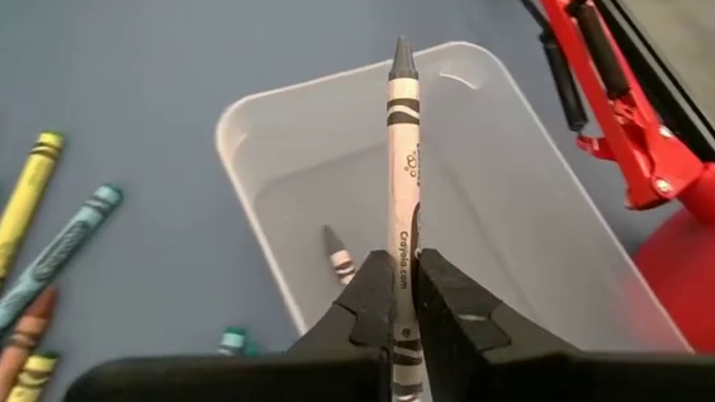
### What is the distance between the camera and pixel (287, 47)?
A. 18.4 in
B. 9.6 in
B

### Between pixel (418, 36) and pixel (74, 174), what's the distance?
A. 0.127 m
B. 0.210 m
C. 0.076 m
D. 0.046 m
B

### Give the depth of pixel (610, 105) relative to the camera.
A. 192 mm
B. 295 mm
A

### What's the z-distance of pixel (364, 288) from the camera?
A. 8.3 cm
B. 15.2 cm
A

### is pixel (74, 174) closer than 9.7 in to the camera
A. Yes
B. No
A

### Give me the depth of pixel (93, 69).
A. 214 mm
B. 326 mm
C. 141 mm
A

